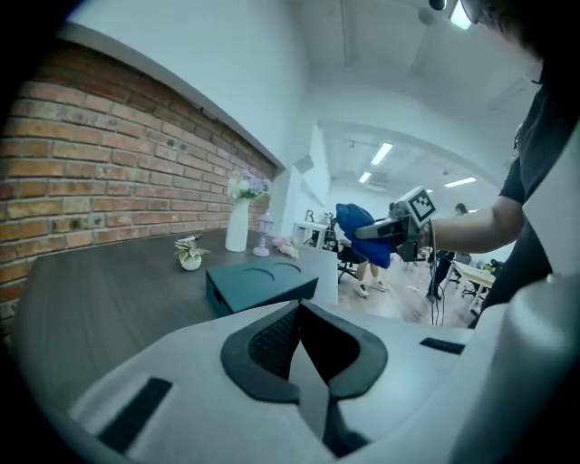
pixel of the ceiling strips ... [381, 152]
depth at the surface at [205, 244] ... 0.57 meters.
